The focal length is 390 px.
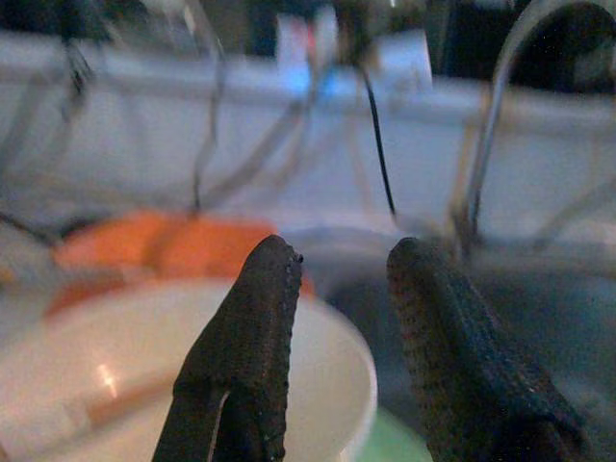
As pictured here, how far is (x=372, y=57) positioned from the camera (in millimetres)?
496

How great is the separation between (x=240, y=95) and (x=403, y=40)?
0.732 ft

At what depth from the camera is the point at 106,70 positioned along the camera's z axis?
47.2cm

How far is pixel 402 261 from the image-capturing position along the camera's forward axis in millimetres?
89

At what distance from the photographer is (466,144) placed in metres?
0.562

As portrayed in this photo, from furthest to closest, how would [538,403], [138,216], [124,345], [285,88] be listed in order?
[285,88] → [138,216] → [124,345] → [538,403]

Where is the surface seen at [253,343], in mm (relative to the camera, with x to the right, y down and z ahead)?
(-9, 18, 63)

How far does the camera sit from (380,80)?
1.628 feet

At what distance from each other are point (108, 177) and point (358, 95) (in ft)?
1.144

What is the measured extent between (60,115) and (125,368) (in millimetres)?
415

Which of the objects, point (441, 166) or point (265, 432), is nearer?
point (265, 432)

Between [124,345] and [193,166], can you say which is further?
[193,166]

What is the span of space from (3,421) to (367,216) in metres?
0.483

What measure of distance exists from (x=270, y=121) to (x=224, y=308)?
0.470 meters

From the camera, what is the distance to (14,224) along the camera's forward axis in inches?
19.55

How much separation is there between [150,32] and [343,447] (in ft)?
1.575

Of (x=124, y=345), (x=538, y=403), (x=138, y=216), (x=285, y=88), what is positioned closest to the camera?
(x=538, y=403)

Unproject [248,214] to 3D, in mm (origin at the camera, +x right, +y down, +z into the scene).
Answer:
(-89, -26, 557)

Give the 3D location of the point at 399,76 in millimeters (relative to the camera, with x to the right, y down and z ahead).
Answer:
(112, -197, 491)

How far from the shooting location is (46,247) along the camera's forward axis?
464mm

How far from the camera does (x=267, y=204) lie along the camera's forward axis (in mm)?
557

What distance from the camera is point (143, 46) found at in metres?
0.455

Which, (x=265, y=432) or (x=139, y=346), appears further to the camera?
(x=139, y=346)
